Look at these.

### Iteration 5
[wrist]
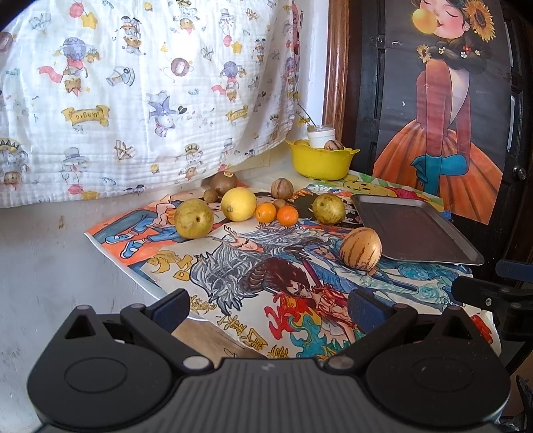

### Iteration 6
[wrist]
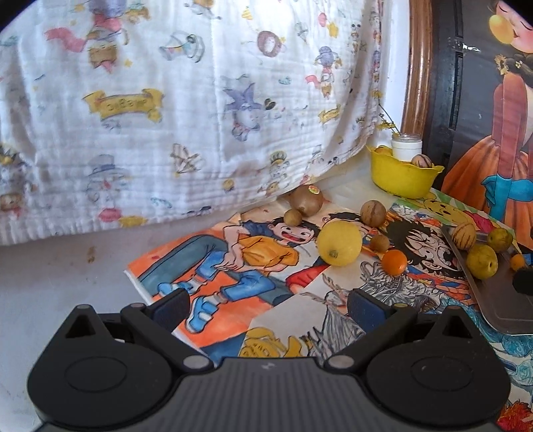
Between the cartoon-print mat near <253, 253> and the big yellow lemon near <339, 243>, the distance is 4 inches.
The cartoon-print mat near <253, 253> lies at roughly 12 inches from the camera.

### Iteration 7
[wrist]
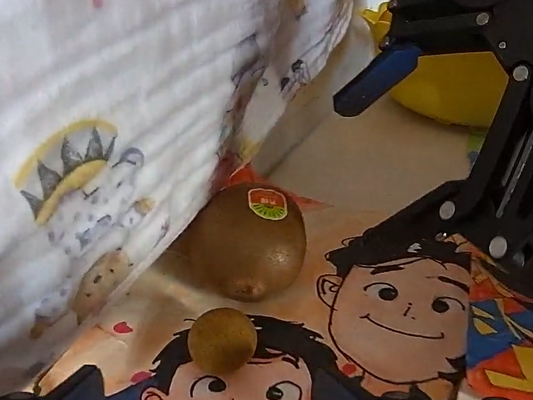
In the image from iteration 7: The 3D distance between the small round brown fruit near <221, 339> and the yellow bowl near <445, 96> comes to 13 inches.
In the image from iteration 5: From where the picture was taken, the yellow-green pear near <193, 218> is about 12 inches away.
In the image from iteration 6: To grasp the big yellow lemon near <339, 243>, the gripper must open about 2 inches.
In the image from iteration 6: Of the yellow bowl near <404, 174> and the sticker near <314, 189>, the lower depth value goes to the sticker.
